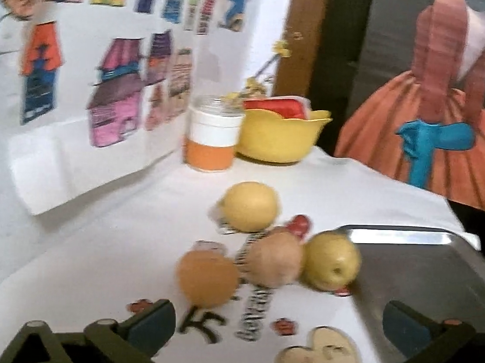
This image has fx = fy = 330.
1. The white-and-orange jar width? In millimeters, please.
79 millimetres
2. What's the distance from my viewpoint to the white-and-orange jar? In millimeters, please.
452 millimetres
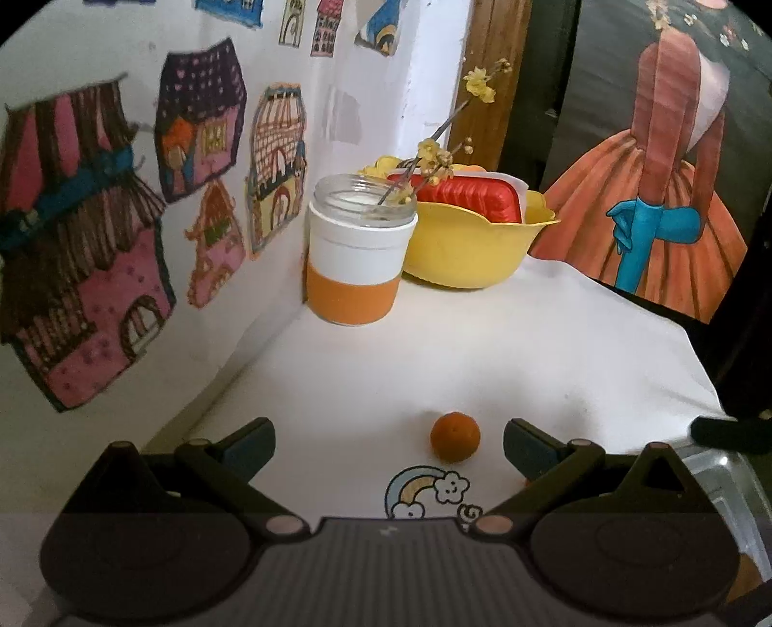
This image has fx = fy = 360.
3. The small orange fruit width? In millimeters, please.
30 millimetres
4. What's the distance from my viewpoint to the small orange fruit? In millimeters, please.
200 millimetres
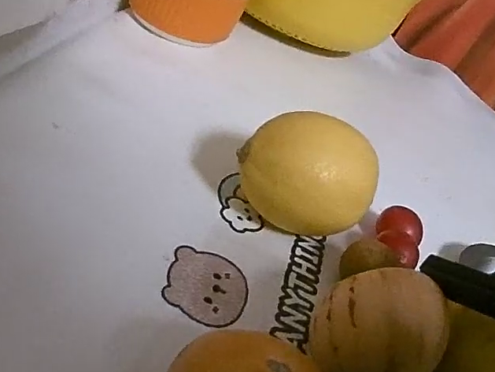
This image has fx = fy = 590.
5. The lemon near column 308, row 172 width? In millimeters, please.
60 millimetres
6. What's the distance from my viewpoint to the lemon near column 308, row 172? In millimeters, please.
235 millimetres
